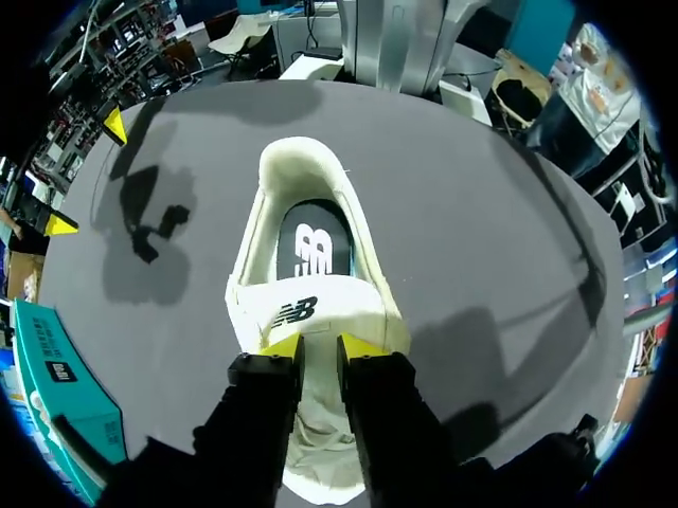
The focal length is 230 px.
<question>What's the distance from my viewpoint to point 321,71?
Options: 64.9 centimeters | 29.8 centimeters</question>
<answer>64.9 centimeters</answer>
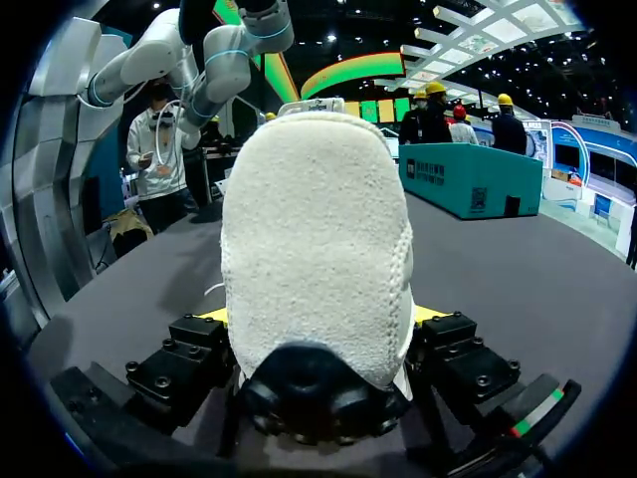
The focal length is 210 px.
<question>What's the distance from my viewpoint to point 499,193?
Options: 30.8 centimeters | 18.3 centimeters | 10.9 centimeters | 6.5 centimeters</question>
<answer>30.8 centimeters</answer>
